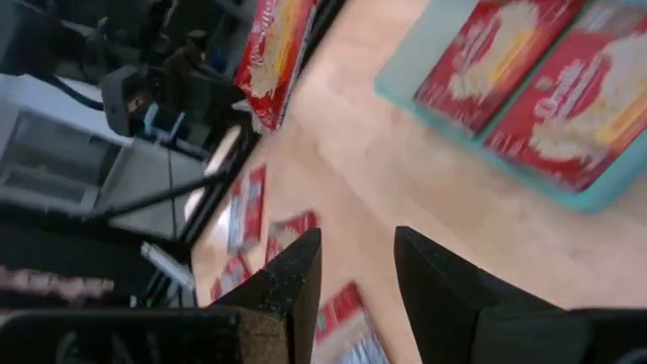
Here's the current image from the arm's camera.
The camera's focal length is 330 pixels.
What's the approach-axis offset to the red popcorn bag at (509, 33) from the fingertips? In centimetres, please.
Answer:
26.8 cm.
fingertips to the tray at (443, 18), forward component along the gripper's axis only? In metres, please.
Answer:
0.315 m.
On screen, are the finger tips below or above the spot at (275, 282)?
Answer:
Above.
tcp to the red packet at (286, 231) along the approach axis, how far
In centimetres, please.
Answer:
35.2 cm.
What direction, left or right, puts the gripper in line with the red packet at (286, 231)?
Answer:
Left.
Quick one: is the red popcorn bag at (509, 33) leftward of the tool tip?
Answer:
No.
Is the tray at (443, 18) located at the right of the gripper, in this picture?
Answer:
Yes.
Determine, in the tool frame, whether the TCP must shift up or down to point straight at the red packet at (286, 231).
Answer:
Down.
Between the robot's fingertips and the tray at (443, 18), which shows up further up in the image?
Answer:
The tray at (443, 18).
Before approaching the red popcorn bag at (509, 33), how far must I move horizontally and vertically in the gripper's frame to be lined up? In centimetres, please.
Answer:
17.7 cm right, then 8.4 cm up.
